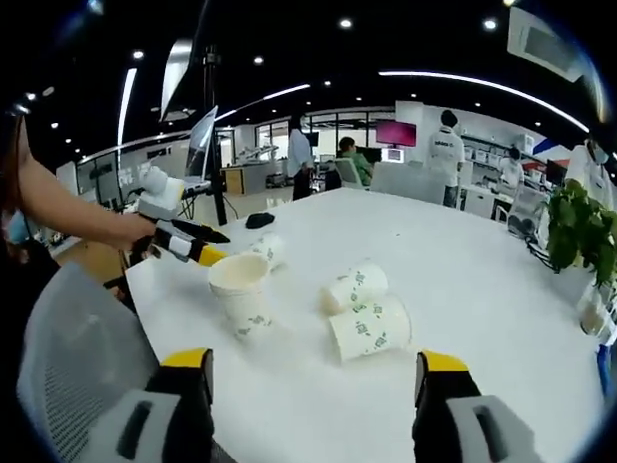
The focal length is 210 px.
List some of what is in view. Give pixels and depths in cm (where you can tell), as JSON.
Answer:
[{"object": "grey mesh chair", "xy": [72, 345]}, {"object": "upright cup", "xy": [240, 290], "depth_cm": 19.7}]

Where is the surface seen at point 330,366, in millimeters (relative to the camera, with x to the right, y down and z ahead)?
(25, 154, 205)

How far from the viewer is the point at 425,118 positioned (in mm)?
4000

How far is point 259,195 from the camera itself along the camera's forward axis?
16.104ft

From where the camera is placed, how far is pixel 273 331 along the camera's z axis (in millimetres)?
259

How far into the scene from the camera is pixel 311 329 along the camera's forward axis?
0.860ft

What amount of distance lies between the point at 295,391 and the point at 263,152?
565.2 centimetres

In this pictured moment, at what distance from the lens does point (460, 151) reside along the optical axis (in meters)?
1.773

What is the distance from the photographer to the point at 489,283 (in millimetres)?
323

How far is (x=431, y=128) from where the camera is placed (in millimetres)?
3987

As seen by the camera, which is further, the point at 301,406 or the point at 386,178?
the point at 386,178

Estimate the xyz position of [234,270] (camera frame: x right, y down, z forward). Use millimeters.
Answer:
(-93, 48, 250)

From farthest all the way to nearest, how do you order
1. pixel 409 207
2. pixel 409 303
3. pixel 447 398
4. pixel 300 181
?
pixel 300 181
pixel 409 207
pixel 409 303
pixel 447 398

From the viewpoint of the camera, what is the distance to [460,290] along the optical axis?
315 mm

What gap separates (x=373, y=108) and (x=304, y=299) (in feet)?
20.268

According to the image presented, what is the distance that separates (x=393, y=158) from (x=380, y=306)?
3.139 m

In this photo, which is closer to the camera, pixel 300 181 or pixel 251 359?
pixel 251 359

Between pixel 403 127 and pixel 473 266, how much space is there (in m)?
2.903
